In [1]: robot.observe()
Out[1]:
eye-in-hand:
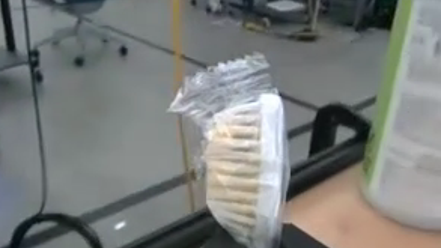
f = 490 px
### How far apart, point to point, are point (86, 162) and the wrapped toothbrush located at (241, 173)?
Approximately 213cm

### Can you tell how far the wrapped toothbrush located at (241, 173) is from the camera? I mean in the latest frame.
Approximately 10cm

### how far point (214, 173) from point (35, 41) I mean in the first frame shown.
Approximately 376cm

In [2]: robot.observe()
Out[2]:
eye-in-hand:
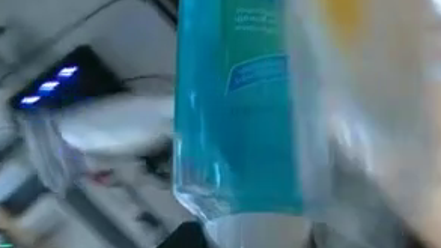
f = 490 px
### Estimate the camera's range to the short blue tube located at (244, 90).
Approximately 10cm

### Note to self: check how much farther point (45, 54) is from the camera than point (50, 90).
Approximately 45cm

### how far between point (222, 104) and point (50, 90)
Approximately 229cm

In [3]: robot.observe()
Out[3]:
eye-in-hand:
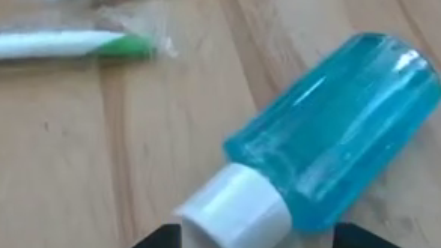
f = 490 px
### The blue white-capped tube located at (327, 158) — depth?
Approximately 12cm

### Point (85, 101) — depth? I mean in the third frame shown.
Approximately 15cm

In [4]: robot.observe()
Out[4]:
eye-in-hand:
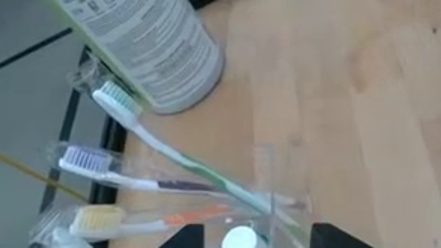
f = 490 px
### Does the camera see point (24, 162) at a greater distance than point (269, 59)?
Yep

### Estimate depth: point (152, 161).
Approximately 50cm

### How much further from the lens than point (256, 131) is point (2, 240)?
Approximately 150cm

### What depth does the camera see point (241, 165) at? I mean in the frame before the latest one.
Approximately 12cm

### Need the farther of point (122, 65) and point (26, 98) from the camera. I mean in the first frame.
Point (122, 65)

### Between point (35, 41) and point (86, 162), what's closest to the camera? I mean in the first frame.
Point (86, 162)

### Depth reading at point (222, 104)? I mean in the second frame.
Approximately 10cm

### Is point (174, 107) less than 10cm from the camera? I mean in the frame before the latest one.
Nope

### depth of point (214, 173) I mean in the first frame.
Approximately 10cm

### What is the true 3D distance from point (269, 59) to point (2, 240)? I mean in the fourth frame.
Approximately 182cm

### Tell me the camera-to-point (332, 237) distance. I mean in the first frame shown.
Approximately 39cm

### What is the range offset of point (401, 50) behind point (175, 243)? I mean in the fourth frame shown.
Approximately 34cm

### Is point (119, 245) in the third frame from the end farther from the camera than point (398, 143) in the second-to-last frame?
Yep

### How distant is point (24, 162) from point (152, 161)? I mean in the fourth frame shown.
Approximately 192cm

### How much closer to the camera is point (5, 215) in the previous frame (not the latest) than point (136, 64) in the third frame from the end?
202cm

